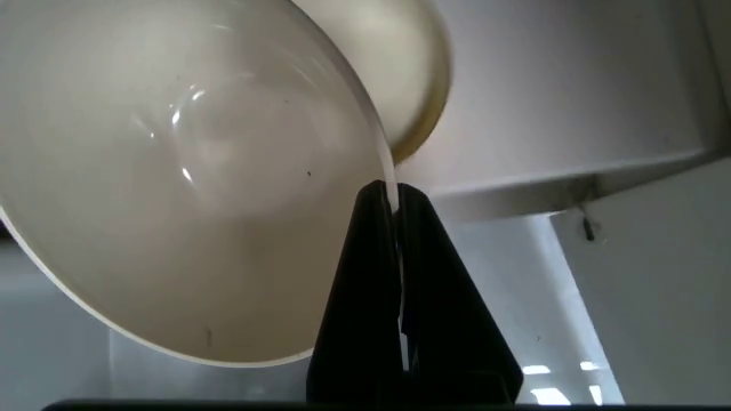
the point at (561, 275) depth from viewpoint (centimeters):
59.9
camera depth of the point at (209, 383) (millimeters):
691
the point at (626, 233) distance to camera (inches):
13.1
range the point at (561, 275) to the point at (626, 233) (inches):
11.5
